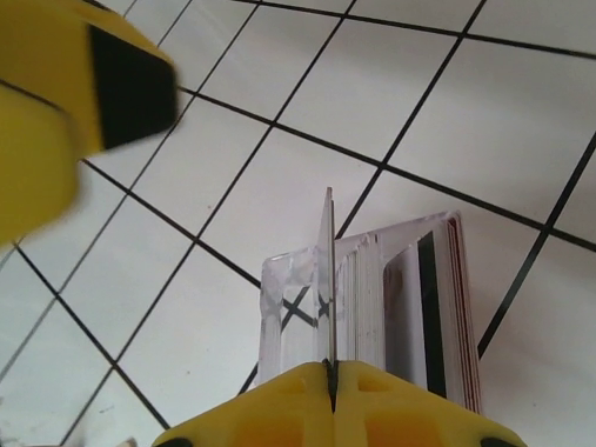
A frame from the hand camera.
The camera sees point (x=238, y=115) at a depth of 362 mm.
From point (x=238, y=115) to point (x=201, y=214) it is 84 mm.
Point (x=214, y=155) and point (x=162, y=247) sit about 78 mm from each other.
Looking at point (x=374, y=377) and point (x=519, y=25), the one further back is point (x=519, y=25).
Seen from the camera, point (x=214, y=155) lies at a depth of 357 mm.
The distance between the lens and point (x=162, y=247) is 345 mm.
The range from the camera to point (x=201, y=214) is 339 mm.
